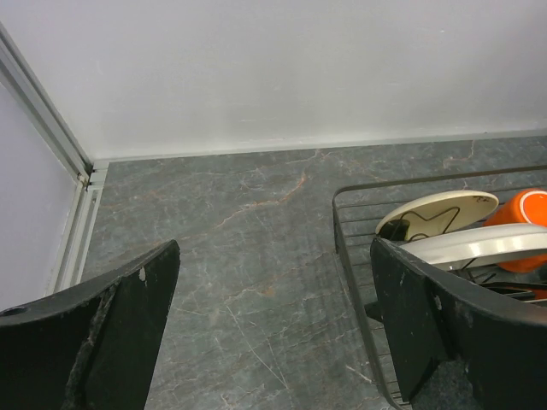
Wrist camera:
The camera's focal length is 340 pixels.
### If only the left half of the picture were kept, would the orange cup be cropped out?
yes

### Relative to the orange cup, is a leftward gripper move in the camera view a move toward or away from it?
away from

